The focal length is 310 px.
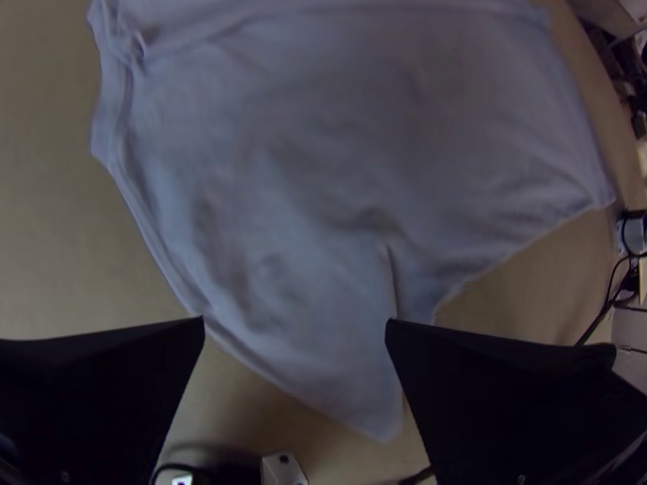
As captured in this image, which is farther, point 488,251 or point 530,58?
point 530,58

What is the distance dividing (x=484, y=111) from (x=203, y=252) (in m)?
0.30

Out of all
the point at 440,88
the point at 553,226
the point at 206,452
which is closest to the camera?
the point at 206,452

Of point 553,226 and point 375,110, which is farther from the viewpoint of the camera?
point 553,226

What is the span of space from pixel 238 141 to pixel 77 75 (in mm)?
173

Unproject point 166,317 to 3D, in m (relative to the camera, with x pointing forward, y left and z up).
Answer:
(0.199, 0.112, -0.054)

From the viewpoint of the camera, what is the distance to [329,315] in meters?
0.22

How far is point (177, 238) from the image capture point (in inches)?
7.84

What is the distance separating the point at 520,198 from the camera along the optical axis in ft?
0.91

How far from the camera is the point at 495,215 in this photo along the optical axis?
266 mm

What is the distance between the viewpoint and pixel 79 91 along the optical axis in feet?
0.59

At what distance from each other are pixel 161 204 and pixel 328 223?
121 millimetres

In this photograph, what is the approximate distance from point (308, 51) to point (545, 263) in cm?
32.6

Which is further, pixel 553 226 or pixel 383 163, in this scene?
pixel 553 226

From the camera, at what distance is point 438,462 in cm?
6.8

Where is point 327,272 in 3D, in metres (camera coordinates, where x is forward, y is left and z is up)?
(0.223, -0.003, -0.022)

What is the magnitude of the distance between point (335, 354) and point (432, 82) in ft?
0.84

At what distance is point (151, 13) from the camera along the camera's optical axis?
0.611ft

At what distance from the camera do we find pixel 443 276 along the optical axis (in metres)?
0.25

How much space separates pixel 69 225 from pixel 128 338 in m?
0.20

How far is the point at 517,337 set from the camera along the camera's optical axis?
10.79 inches

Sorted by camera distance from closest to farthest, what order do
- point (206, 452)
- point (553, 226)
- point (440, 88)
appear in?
point (206, 452)
point (440, 88)
point (553, 226)

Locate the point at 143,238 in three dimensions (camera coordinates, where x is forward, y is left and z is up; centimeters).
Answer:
(19.6, 12.8, 0.3)
